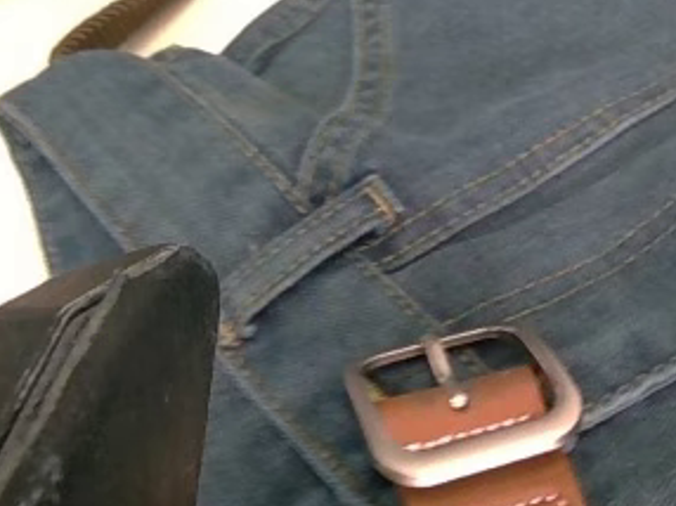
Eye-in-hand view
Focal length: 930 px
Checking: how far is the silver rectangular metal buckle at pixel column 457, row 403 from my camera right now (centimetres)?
20.0cm.
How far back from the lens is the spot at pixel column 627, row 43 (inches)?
10.7in.
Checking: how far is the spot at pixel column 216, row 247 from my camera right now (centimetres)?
26.2cm.
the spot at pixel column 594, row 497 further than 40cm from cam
Nope.
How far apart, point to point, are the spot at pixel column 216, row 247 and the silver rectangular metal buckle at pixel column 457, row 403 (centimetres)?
9.1cm.
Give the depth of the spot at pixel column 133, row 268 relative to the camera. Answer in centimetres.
8.5cm.
